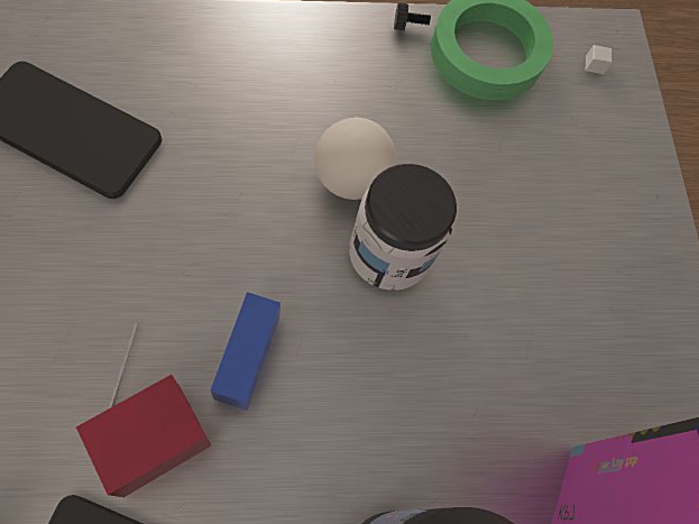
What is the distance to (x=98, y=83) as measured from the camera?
1.889ft

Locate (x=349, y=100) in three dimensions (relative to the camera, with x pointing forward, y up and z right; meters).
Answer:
(0.598, 0.148, 0.000)

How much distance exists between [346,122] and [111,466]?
12.01 inches

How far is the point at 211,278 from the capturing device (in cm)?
52.0

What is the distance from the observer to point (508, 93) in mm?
610

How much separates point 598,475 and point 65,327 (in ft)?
1.310

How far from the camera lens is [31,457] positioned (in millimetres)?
455

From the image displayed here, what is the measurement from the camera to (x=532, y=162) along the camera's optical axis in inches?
23.43

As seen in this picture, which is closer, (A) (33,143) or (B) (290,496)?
(B) (290,496)

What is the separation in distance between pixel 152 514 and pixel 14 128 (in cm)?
34.0

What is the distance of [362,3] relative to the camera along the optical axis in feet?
2.105

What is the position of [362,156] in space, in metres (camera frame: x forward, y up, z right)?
(0.505, 0.081, 0.010)

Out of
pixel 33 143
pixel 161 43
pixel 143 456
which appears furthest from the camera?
pixel 161 43

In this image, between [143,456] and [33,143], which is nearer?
[143,456]

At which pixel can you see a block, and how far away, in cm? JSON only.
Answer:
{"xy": [246, 351], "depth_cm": 46.6}

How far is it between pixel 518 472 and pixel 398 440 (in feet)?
0.302

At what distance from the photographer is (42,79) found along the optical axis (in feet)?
1.842

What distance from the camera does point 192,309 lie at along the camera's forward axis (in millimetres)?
509
